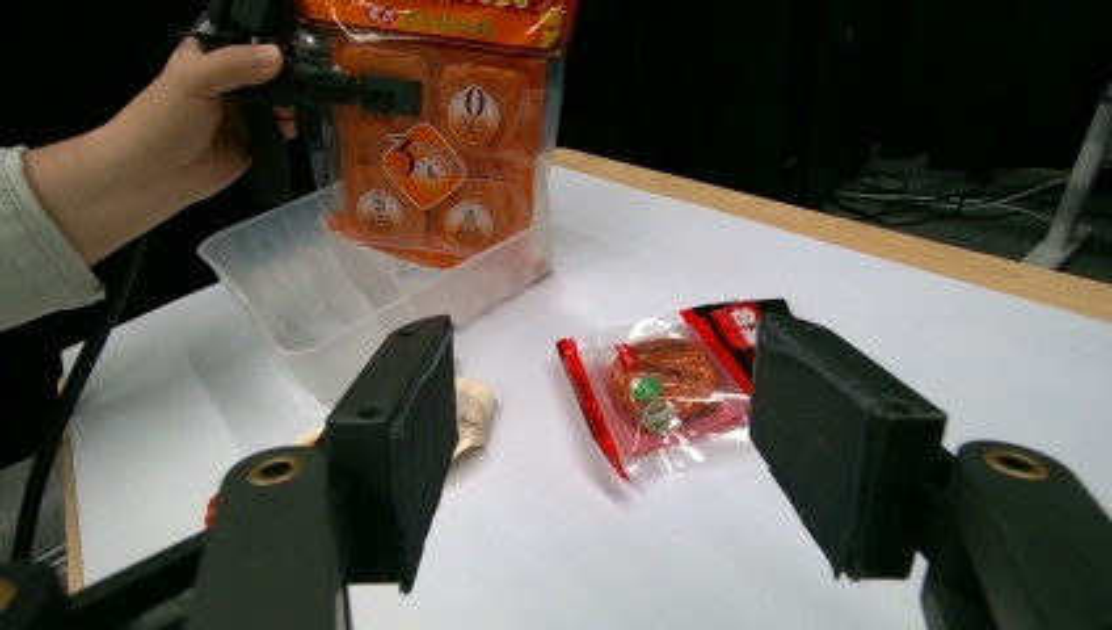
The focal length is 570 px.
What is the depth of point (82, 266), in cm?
35.6
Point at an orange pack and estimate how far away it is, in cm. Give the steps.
Location: (441, 164)
Opposite edges: (326, 133), (554, 133)
Span in the image = 554 - 326 = 228 px
True span ≈ 15.9 cm
Depth = focal length × true span / span in the image = 570 × 15.9 / 228 = 39.8 cm
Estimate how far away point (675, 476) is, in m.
0.289
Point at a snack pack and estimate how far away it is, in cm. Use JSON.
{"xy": [659, 371], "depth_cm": 31.9}
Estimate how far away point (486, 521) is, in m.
0.285
